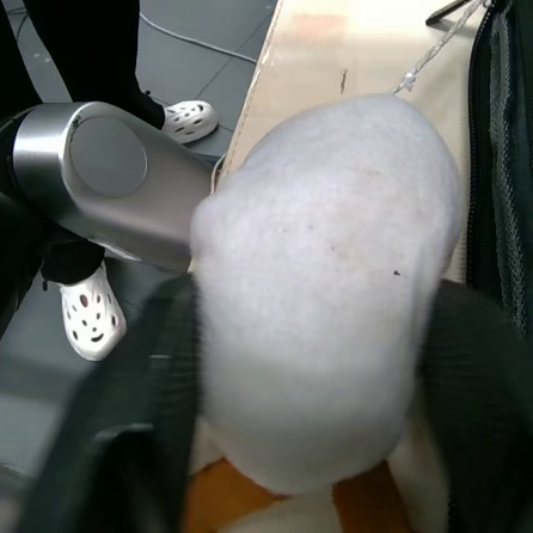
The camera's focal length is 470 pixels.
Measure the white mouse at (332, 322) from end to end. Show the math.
Physical size ≈ 6.9 cm
Opposite edges: (317, 107), (344, 477)
Size in pixels = √((344 - 317)² + (477 - 107)²) = 371 px
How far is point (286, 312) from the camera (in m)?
0.073
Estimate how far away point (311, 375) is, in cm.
7.1
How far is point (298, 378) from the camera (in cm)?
7.1
